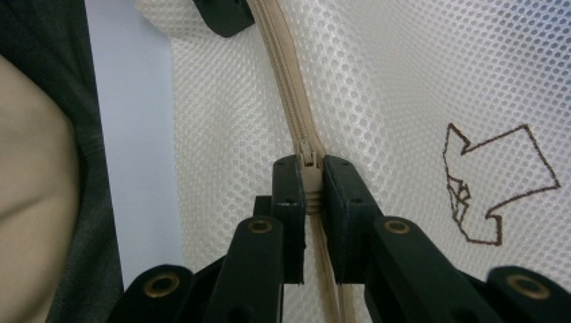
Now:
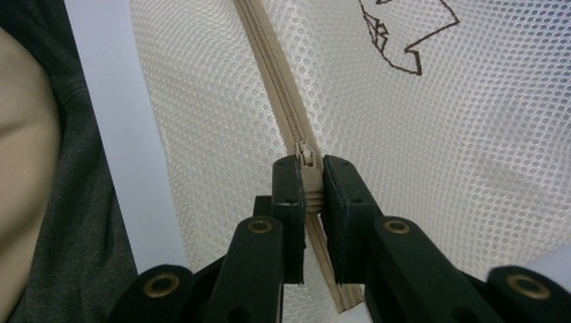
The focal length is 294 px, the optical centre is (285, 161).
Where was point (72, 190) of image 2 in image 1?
[84, 272]
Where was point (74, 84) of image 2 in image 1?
[99, 140]
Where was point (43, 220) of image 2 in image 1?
[49, 310]
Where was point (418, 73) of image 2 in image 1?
[503, 244]
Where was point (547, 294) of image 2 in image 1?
on the gripper
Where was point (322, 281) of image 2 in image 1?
out of view
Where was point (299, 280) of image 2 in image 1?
on the gripper
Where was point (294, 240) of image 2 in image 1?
on the gripper
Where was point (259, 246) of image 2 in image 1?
on the gripper
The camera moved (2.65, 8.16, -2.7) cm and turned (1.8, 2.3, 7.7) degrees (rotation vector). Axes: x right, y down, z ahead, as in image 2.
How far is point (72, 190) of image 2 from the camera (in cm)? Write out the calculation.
In image 1: (84, 272)
Lens distortion: small
Corrected for the turn = (84, 272) rotated by (-1.8, -2.3, -7.7) degrees = (81, 314)
Disparity in y = 314 - 190 = 124 px
Pixels from centre = 314 - 161 = 153 px
Depth = (focal length * move down - pixels from centre * move ahead) / disparity = (294 * 8.16 - 153 * (-2.7)) / 124 = (2399.04 - (-413.1)) / 124 = 2812.14 / 124 = 22.7 cm
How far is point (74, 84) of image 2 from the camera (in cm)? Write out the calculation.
In image 1: (99, 140)
Lens distortion: small
Corrected for the turn = (99, 140) rotated by (-1.8, -2.3, -7.7) degrees = (82, 175)
Disparity in y = 175 - 84 = 91 px
Pixels from centre = 175 - 161 = 14 px
Depth = (focal length * move down - pixels from centre * move ahead) / disparity = (294 * 8.16 - 14 * (-2.7)) / 91 = (2399.04 - (-37.8)) / 91 = 2436.84 / 91 = 26.8 cm
